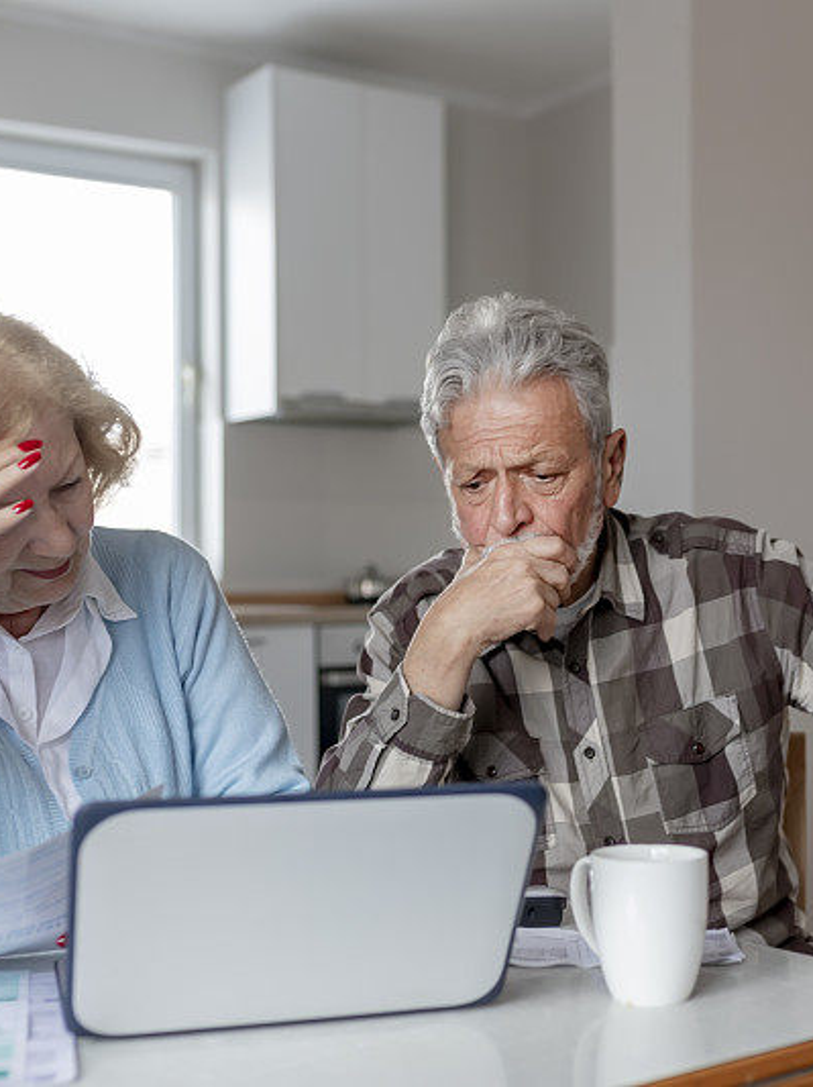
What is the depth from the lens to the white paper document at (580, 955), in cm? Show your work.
Opposite edges: (512, 947), (742, 947)
Physical size across the line of sight ≈ 16.9 cm
Size in the image = 742 - 512 = 230 px
Focal length ≈ 1530 px
Depth = focal length · physical size / size in the image = 1530 · 16.9 / 230 = 112.4 cm
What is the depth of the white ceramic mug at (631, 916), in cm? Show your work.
Opposite edges: (640, 844), (640, 1008)
Physical size across the line of sight ≈ 10.6 cm
Size in the image = 1008 - 844 = 164 px
Depth = focal length · physical size / size in the image = 1530 · 10.6 / 164 = 98.9 cm
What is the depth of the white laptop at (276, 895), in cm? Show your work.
Opposite edges: (69, 923), (525, 901)
Physical size across the line of sight ≈ 27.0 cm
Size in the image = √((525 - 69)² + (923 - 901)²) = 457 px
Depth = focal length · physical size / size in the image = 1530 · 27.0 / 457 = 90.4 cm
